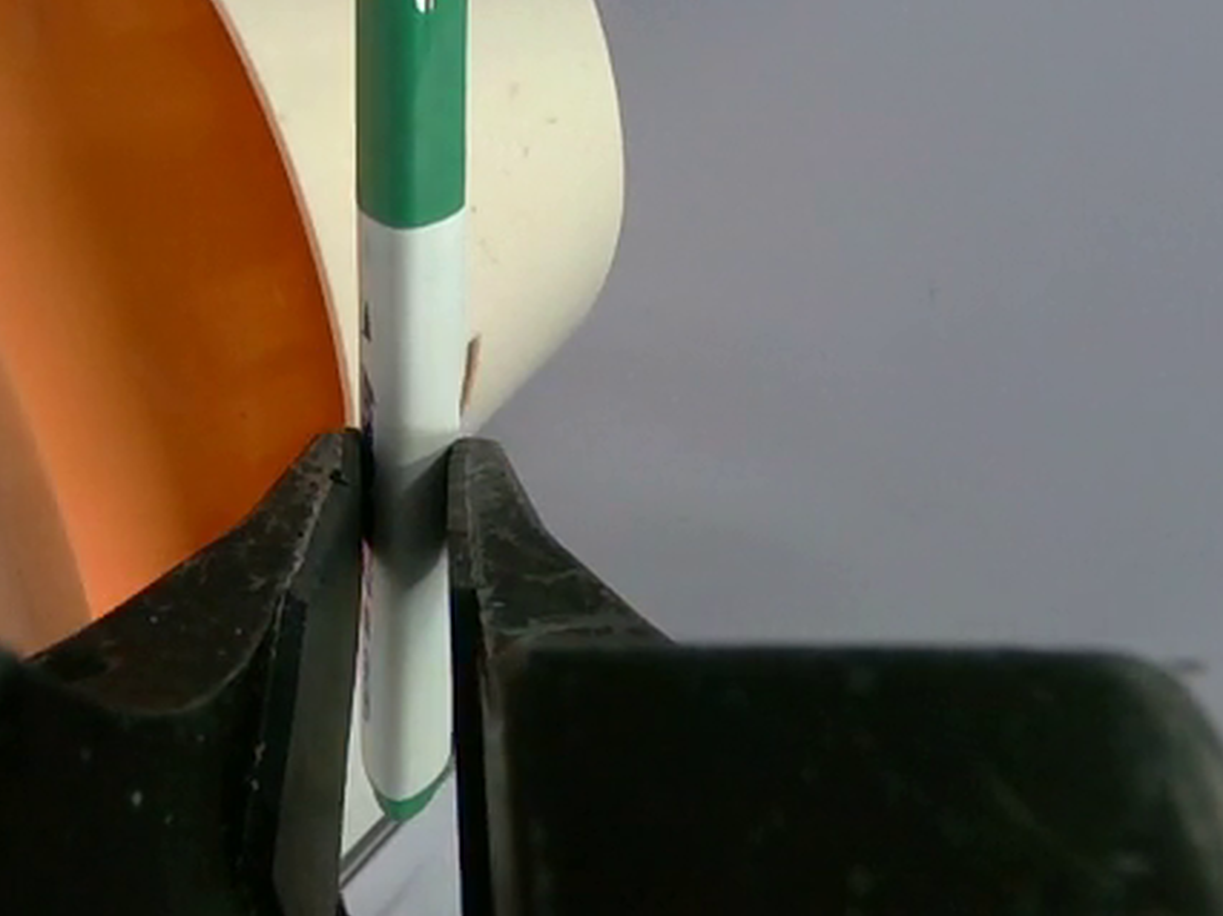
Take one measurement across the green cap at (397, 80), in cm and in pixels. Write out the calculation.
Real size ≈ 1.2 cm
Edge pixels: (357, 80), (463, 80)
Apparent size = 463 - 357 = 106 px
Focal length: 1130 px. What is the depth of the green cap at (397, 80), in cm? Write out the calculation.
Distance from the camera = focal length × real size / apparent size = 1130 × 1.2 / 106 = 12.8 cm
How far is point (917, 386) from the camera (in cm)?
55.3
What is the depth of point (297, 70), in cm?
22.1
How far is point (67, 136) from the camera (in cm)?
25.5
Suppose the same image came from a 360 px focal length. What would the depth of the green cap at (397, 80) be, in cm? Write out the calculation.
Distance from the camera = focal length × real size / apparent size = 360 × 1.2 / 106 = 4.1 cm
